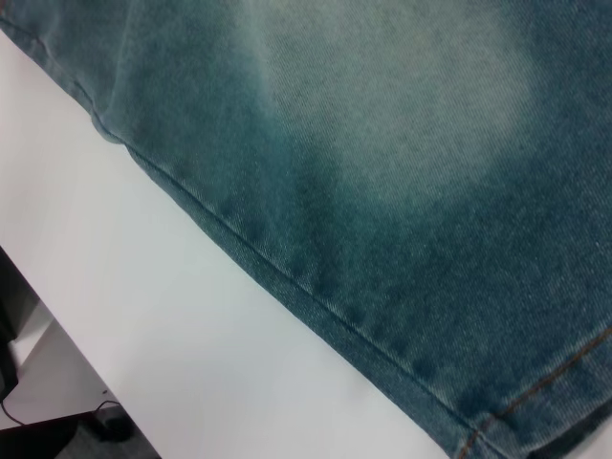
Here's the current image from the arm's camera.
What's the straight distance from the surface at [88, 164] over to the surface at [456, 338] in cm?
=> 24.3 centimetres
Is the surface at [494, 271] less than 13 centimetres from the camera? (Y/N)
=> N
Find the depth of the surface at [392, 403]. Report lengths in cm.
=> 23.4 centimetres
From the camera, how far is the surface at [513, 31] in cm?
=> 21.7 centimetres
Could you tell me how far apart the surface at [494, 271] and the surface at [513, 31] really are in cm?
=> 8.9 centimetres
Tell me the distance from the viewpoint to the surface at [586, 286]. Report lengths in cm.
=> 19.8 centimetres
